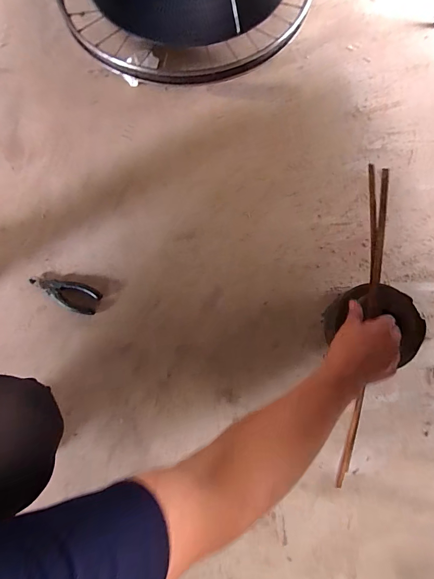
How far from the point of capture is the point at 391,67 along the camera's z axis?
0.77 metres

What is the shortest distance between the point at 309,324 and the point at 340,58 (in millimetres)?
677

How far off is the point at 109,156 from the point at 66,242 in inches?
8.79

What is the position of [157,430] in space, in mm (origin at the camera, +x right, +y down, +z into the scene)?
(-108, 259, 573)

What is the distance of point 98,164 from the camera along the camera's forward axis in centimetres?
71.8

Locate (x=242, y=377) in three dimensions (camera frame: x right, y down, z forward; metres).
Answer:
(0.050, 0.169, 0.604)

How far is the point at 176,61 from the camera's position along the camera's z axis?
769 millimetres

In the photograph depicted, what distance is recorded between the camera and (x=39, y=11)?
2.544 ft

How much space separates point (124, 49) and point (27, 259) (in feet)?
1.81

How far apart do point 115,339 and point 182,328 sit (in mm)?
138

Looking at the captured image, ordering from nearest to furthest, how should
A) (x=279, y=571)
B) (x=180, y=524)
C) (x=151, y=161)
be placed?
(x=180, y=524)
(x=279, y=571)
(x=151, y=161)

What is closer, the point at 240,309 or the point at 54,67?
the point at 240,309

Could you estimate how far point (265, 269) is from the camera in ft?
2.16

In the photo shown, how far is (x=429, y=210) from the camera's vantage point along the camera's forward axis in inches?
27.25

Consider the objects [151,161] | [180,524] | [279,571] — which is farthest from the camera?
[151,161]

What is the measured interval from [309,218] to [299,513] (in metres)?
0.57

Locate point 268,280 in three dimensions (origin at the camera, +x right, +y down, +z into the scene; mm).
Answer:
(107, -19, 655)

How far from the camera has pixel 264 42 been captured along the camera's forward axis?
0.75m

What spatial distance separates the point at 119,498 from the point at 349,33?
3.521ft

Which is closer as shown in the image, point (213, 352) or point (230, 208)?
point (213, 352)

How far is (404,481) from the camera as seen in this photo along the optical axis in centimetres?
56.5

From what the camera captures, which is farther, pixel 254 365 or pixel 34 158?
pixel 34 158

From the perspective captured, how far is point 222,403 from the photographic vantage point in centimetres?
58.5
